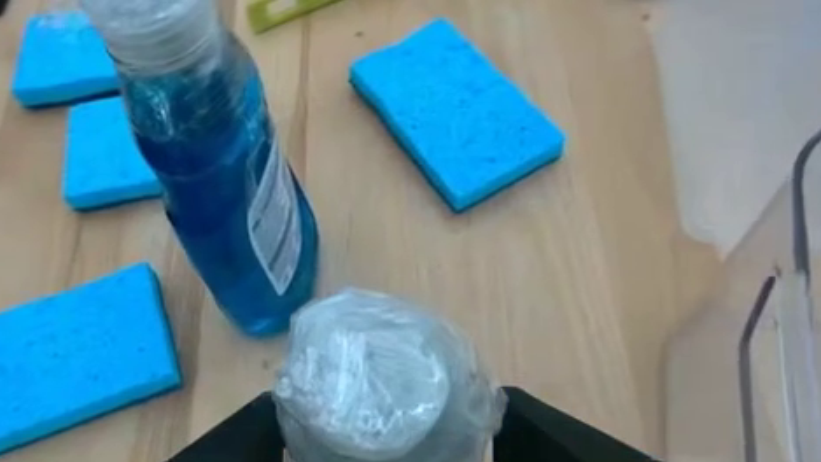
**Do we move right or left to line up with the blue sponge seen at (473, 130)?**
right

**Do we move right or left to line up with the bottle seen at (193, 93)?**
left

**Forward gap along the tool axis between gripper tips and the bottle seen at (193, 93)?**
6.2 cm

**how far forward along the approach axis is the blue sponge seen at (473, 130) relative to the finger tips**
19.6 cm

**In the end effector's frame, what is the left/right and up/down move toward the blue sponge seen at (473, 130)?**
6.0 cm right, then 4.3 cm up

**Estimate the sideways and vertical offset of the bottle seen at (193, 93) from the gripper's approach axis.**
4.6 cm left, then 5.8 cm up

